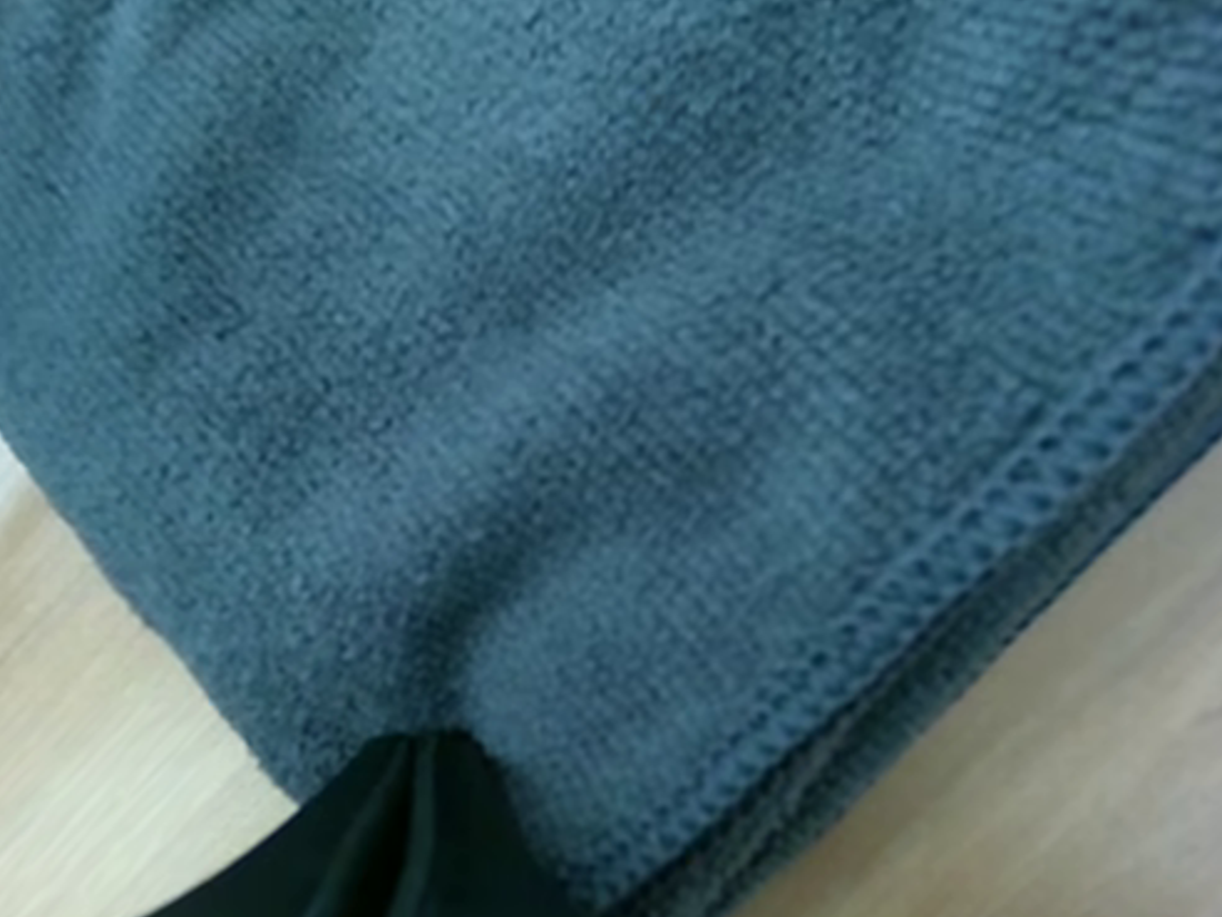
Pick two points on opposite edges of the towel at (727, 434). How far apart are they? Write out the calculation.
Actual size ~ 15.3 cm
Edge pixels: (1, 434), (1220, 434)
Size in pixels = 1220 - 1 = 1219 px
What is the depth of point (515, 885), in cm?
7.7
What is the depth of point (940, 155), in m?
0.100
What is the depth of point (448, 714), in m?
0.111
